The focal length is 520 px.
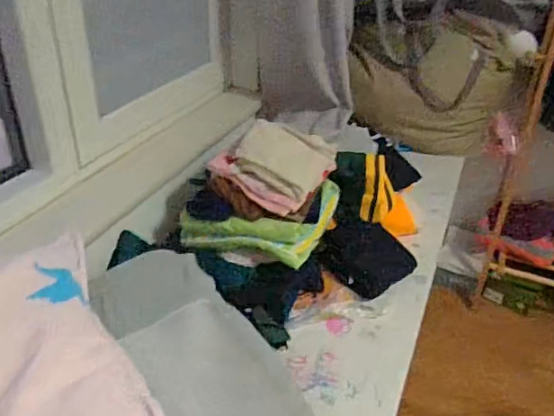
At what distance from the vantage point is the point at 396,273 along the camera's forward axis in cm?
114.0

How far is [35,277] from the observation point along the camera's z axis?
0.78 meters

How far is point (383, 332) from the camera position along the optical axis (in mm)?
1039

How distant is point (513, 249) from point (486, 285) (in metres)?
0.17

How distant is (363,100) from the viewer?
5.485 feet

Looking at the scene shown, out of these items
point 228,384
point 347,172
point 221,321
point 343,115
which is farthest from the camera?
point 343,115

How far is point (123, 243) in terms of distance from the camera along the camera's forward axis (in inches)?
42.19

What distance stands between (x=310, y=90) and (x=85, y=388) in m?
0.99

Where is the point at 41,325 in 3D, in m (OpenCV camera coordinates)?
(-0.303, 0.151, 0.671)

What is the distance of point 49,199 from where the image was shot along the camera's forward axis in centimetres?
100.9

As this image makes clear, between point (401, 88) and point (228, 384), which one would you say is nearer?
point (228, 384)

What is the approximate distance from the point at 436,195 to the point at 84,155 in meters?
0.93

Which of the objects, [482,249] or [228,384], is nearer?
[228,384]

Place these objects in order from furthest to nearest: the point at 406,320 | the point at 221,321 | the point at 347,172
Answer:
the point at 347,172
the point at 406,320
the point at 221,321

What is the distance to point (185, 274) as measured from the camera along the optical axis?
873 millimetres

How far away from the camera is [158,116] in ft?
4.15

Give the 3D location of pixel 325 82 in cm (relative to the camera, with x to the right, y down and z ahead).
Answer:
(12.7, -33.0, 137.1)

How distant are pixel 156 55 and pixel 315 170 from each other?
45.9cm

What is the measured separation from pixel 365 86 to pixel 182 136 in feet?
2.12

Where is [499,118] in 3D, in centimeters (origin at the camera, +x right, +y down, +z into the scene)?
(78.8, -31.7, 184.4)

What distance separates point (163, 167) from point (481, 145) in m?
1.23

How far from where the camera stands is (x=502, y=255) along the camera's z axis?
1961 millimetres
